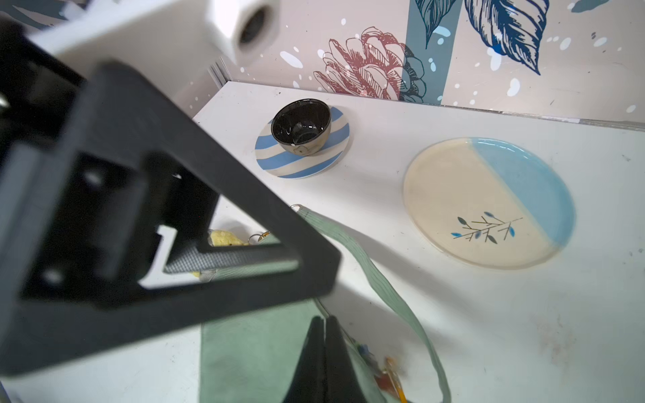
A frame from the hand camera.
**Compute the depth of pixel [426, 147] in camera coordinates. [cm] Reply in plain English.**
In this image, the depth of pixel [426, 147] is roughly 40.4 cm.

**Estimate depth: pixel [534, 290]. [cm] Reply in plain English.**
Pixel [534, 290] is at a depth of 26.5 cm.

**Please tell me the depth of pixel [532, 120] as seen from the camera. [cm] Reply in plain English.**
Judging by eye, pixel [532, 120] is 38.9 cm from the camera.

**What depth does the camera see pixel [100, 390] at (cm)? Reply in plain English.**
The range from the camera to pixel [100, 390] is 30.9 cm.

